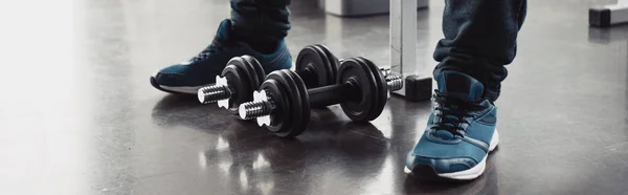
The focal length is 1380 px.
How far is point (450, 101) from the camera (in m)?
2.515
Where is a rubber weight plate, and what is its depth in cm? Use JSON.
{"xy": [289, 104], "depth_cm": 265.6}
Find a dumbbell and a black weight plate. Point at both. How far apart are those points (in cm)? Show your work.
Dumbbell: pixel (297, 100), depth ≈ 263.6 cm
Black weight plate: pixel (303, 109), depth ≈ 264.7 cm
Offset across the image ≈ 2.1 cm
Depth offset = 264.7 - 263.6 = 1.1 cm
Straight-line distance = sqrt(offset across the image^2 + depth offset^2) = sqrt(2.1^2 + 1.1^2) = 2.4 cm
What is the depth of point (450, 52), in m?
2.491
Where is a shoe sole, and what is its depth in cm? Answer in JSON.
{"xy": [455, 175], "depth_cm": 242.1}
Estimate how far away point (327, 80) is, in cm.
285.9
